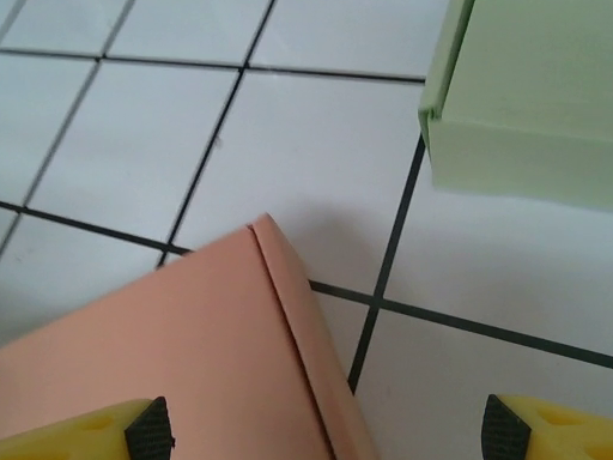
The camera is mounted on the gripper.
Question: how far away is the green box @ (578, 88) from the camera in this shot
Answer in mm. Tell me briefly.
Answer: It's 141 millimetres away.

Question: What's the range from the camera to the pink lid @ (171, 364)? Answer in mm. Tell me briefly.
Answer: Its depth is about 149 millimetres.

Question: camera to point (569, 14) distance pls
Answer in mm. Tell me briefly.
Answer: 152 millimetres from the camera.

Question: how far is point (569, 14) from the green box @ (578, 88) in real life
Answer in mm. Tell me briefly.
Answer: The distance is about 28 millimetres.

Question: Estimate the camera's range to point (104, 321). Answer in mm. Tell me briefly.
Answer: Depth: 164 millimetres.

